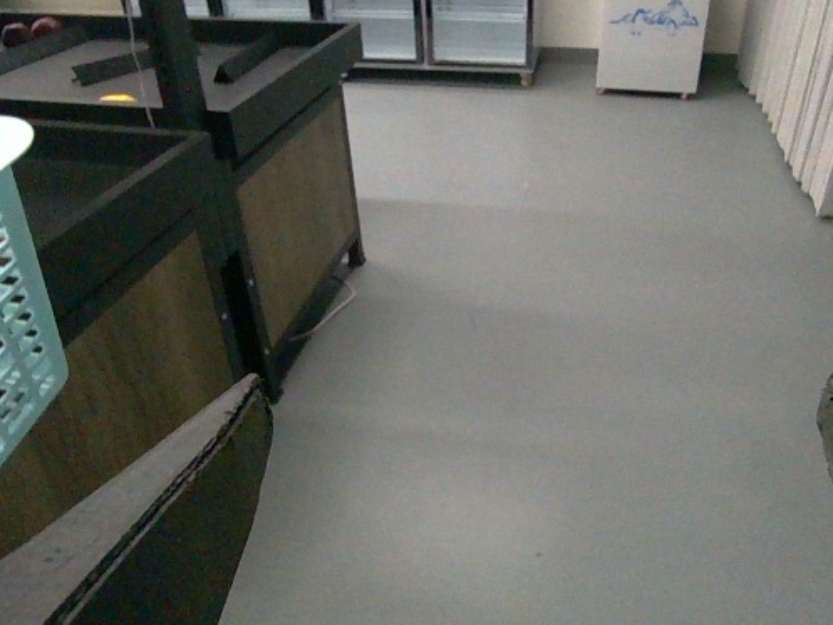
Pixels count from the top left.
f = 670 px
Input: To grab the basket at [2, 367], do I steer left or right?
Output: left
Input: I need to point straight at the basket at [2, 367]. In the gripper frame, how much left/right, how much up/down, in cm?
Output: left: 26.4 and down: 16.8
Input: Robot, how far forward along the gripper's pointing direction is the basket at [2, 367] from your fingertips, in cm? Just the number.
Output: 19.9
